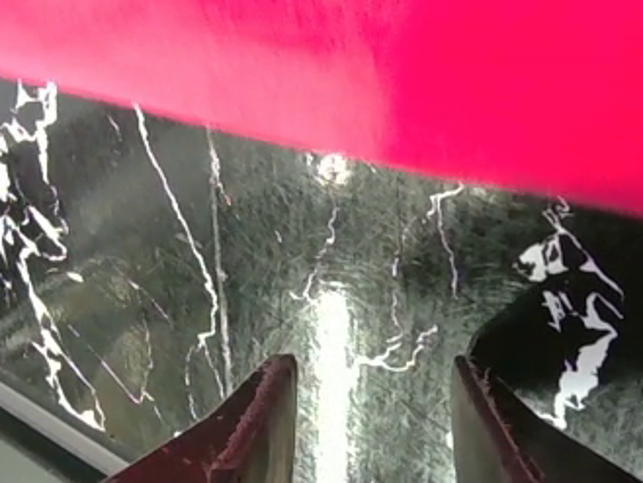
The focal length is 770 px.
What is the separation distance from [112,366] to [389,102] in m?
0.142

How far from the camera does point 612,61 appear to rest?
0.106 m

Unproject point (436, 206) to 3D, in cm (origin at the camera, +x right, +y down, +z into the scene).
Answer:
(2.1, -0.6, 13.7)

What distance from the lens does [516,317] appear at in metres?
0.135

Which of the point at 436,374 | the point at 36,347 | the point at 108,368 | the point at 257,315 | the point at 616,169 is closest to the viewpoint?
the point at 616,169

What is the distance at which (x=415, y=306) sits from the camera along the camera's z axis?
150 millimetres

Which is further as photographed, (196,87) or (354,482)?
(354,482)

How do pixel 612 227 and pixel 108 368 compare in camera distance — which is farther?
pixel 108 368

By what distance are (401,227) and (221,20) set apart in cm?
5.1

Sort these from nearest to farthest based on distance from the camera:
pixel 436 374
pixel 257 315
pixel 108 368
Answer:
pixel 436 374
pixel 257 315
pixel 108 368

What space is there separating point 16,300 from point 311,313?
0.430 feet

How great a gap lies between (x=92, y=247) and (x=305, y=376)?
2.92 inches

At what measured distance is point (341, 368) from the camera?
171mm

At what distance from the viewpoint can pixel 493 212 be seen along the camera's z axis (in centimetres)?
13.0

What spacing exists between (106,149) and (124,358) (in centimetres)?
6.9

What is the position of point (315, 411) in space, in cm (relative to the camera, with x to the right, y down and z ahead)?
(-0.1, 4.1, 18.3)

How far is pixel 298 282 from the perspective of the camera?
0.552 ft

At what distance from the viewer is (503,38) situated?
0.376 feet

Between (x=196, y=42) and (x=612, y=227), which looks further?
(x=196, y=42)

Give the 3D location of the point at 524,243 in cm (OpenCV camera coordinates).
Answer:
(3.5, 0.0, 12.8)

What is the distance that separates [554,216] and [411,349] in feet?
0.151

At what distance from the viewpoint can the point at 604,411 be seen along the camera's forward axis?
0.132 metres

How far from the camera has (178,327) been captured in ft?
0.672
